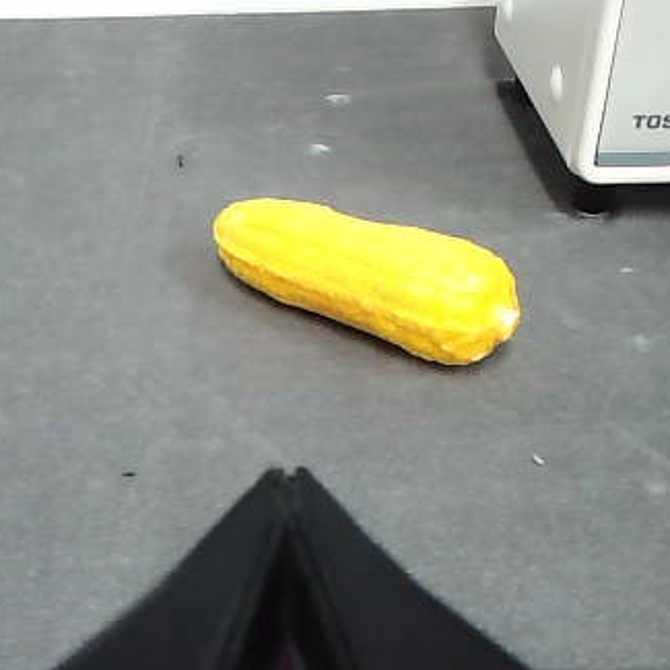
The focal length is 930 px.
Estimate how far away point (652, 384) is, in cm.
33.7
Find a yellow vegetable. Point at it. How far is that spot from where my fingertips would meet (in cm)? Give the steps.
Where the fingertips would meet: pixel (293, 535), depth ≈ 12.3 cm
Yellow vegetable: pixel (415, 287), depth ≈ 33.0 cm
Forward = object depth − fingertip depth = 33.0 − 12.3 = 20.7 cm
Right of the fingertips ≈ 4.5 cm
Down from the fingertips ≈ -3.8 cm
Total distance = √(forward² + right² + down²) = √(20.7² + 4.5² + (-3.8)²) = 21.5 cm
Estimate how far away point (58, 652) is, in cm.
25.0
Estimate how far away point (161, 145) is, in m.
0.527
